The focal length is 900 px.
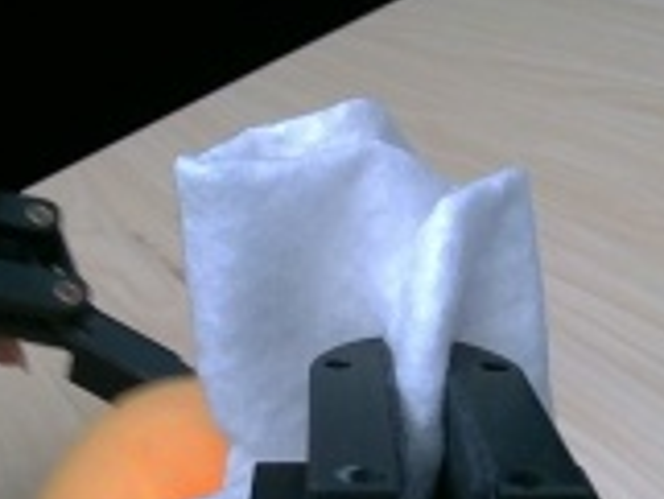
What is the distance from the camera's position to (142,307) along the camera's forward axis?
1.321 feet

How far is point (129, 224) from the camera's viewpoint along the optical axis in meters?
0.47

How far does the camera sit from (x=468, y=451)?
8.0 centimetres

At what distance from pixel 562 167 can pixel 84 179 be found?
27.2 centimetres

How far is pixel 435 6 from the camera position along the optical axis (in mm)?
606

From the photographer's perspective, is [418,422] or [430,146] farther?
[430,146]

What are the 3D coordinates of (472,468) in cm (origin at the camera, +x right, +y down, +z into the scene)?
(1.2, 1.9, 7.8)

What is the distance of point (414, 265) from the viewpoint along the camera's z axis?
10.1 centimetres

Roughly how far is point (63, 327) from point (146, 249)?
0.799ft

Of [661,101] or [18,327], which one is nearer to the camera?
[18,327]

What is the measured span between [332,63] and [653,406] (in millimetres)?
343

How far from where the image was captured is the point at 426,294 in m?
0.10

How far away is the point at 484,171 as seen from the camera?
0.43 m

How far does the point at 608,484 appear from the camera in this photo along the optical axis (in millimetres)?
266

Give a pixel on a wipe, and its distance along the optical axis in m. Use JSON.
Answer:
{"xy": [364, 265], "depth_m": 0.105}

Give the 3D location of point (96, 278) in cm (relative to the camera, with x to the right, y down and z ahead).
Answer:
(-11.4, 1.5, 43.2)

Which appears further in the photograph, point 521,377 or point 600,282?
point 600,282
